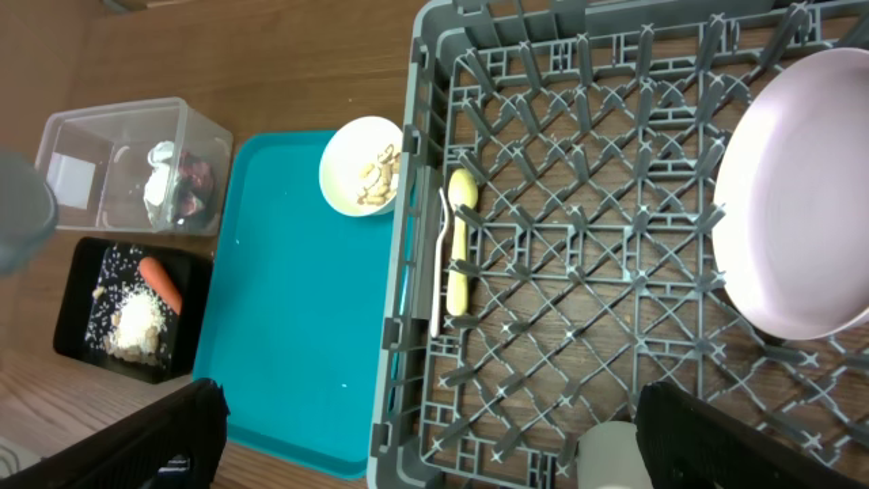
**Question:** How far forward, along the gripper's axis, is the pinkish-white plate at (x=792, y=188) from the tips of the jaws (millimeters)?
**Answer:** 225 mm

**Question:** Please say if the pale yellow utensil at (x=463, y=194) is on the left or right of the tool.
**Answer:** right

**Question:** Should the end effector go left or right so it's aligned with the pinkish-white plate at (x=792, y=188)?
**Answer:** right

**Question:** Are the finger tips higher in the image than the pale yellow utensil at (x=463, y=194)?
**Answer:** no

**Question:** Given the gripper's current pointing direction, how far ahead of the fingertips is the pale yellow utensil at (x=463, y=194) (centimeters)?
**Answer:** 37.3 cm

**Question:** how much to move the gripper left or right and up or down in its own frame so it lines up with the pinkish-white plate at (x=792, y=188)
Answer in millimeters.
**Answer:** right 253 mm, down 21 mm

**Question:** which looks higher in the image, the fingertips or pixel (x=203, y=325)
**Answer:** pixel (x=203, y=325)

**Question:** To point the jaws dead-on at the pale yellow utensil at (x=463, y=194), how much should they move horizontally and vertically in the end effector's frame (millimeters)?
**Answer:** right 32 mm, down 77 mm

